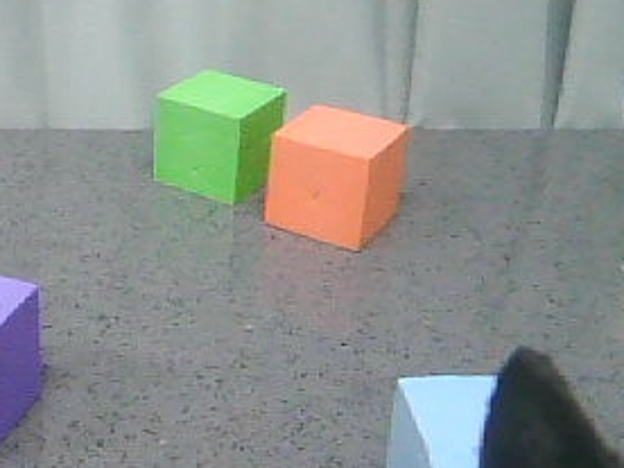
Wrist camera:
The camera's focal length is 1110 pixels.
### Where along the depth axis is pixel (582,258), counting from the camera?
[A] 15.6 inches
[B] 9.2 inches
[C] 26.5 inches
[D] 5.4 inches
C

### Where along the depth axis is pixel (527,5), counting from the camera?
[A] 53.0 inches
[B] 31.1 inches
B

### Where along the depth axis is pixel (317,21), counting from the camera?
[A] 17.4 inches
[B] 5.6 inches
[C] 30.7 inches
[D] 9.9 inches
C

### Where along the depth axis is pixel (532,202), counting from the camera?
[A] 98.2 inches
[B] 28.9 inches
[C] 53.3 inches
B

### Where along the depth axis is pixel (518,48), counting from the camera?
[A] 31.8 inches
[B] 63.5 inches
A

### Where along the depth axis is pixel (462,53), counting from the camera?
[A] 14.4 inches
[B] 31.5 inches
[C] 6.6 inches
B

